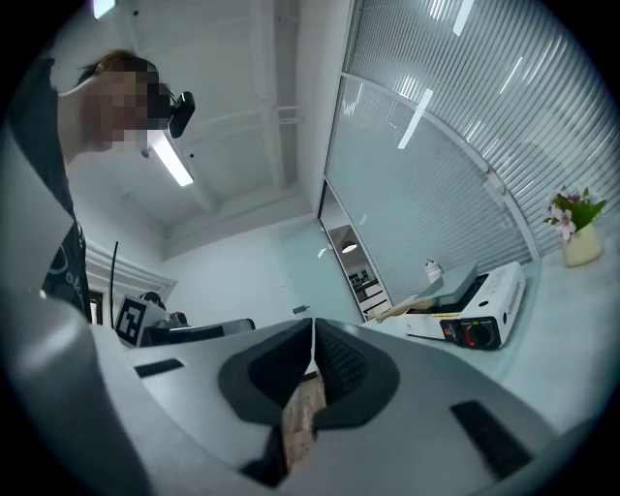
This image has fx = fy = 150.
Checking: how far is the surface at (216,180) from the surface at (359,165)?
A. 1.17 m
B. 2.57 m
Answer: B
Please compute the straight-line distance between the surface at (324,246) and the surface at (180,274).
A. 2.71 m
B. 5.70 m
Answer: A
What's the depth of the surface at (244,122) in this frame?
A. 1.66 m
B. 1.03 m
Answer: A
How far into the scene is the surface at (359,165), counting from the camera?
A. 0.45 m
B. 1.07 m
C. 0.69 m
Answer: B
what is distance of the surface at (216,180) to the camera
A. 2.31 m
B. 1.15 m
Answer: A
Estimate the distance between the camera and the surface at (305,263).
A. 1.14 m
B. 2.33 m
Answer: B
At what distance from the camera does the surface at (337,166) appear?
A. 1.40 m
B. 0.84 m
C. 0.50 m
Answer: A
How far does the surface at (324,246) lie from the point of view of this shot?
A. 0.65 m
B. 1.26 m
C. 4.75 m
D. 2.44 m
Answer: D
